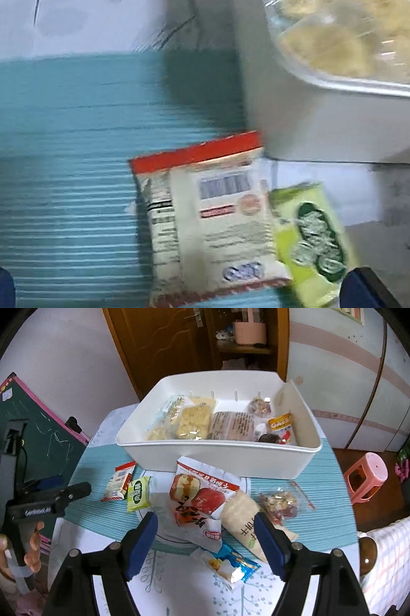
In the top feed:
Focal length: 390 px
Width-wise, the red-edged packet at (207,230) comes in at 61 mm.
The red-edged packet at (207,230) is at a depth of 184 mm.
Measured from the camera, the green packet at (315,244) is 186 mm away.
